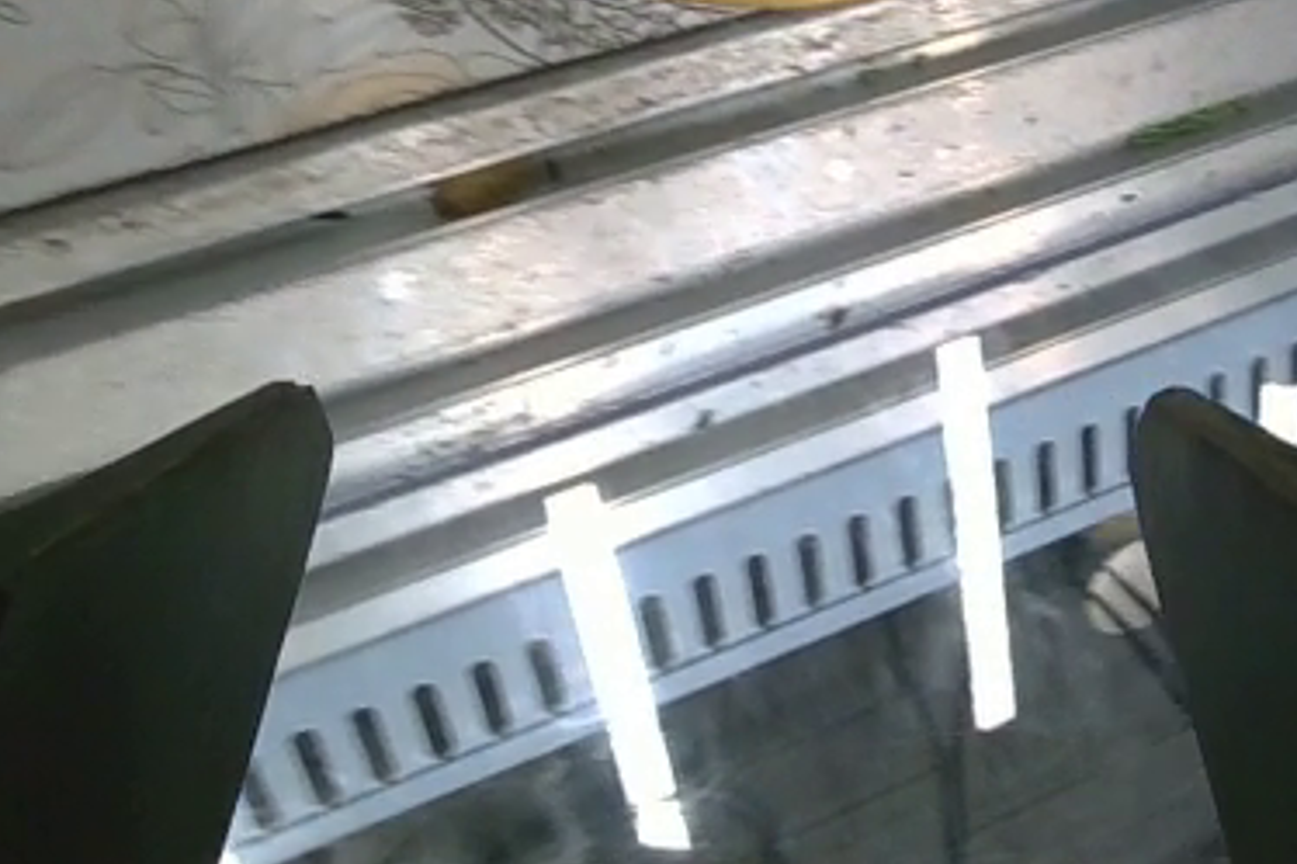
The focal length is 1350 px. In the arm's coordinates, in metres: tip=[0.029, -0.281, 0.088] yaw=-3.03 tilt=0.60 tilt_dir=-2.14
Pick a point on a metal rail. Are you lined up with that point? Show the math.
Metal rail: at (785, 268)
Spot straight below the gripper: (526, 175)
Error right in the image ≈ 0.045 m
Error up in the image ≈ -0.023 m
Image right, in the arm's axes = (cos(yaw), sin(yaw)) = (cos(-3.03), sin(-3.03)) = (-0.994, -0.111)
Image up, in the arm's axes = (-sin(yaw), cos(yaw)) = (0.111, -0.994)
Move = error right × image right + error up × image up = 0.045 × (-0.994, -0.111) + (-0.023) × (0.111, -0.994) = (-0.047, 0.018) m
New position = tip + move = (0.029, -0.281) + (-0.047, 0.018) = (-0.018, -0.263) m
Length of the move = √((-0.047)² + 0.018²) = 0.050 m
Lined up (within 0.02 m)? 0.050 ≥ 0.02, so no
